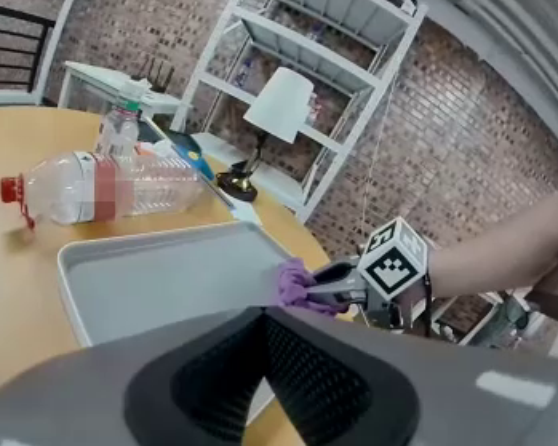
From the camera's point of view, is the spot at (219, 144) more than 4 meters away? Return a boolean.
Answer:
False
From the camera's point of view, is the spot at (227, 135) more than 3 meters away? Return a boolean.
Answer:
False
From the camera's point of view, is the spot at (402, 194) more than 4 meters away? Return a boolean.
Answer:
False
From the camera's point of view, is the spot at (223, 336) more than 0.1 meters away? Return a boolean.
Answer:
False
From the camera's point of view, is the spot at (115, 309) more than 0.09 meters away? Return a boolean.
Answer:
True
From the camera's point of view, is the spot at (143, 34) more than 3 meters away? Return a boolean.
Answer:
False
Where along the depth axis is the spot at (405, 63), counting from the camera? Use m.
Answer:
1.53 meters.
